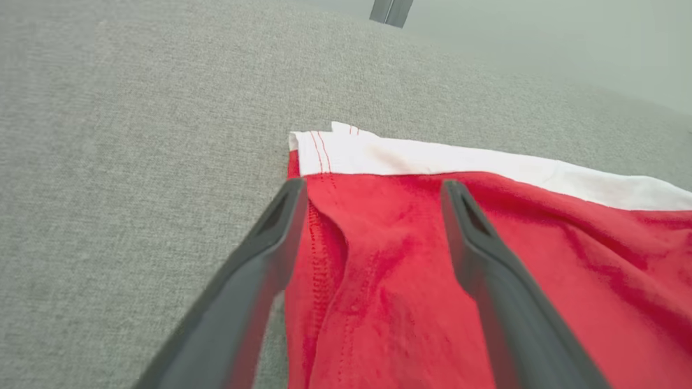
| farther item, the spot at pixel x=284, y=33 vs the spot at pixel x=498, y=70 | the spot at pixel x=498, y=70 |
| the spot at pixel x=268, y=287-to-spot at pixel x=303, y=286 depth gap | 7 centimeters |
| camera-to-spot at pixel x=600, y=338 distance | 17 centimeters |
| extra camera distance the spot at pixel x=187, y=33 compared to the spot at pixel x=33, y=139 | 8 centimeters |
